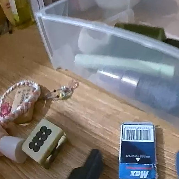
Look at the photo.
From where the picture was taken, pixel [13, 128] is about 167mm away.
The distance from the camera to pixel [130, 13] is 258mm.
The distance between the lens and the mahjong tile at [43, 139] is 131mm.
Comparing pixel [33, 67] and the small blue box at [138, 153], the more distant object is pixel [33, 67].
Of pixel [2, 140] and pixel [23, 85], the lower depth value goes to pixel [2, 140].
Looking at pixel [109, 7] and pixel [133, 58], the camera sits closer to pixel [133, 58].
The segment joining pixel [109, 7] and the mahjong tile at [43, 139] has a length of 196mm.
